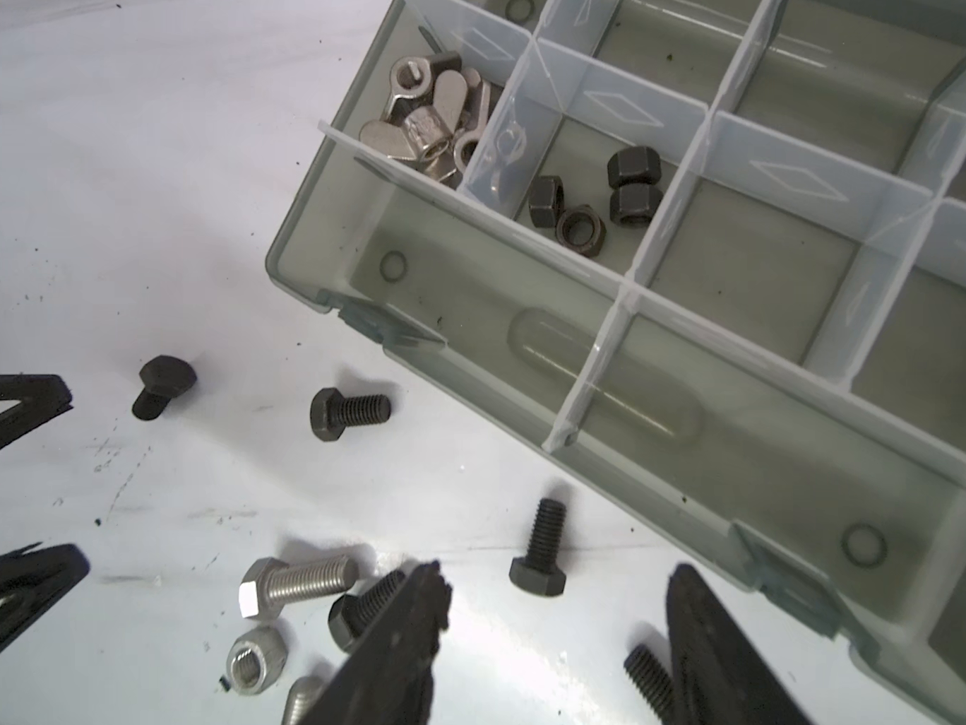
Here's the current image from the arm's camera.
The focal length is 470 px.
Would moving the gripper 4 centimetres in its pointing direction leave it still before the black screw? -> yes
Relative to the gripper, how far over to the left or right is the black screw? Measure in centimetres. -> left by 0.2
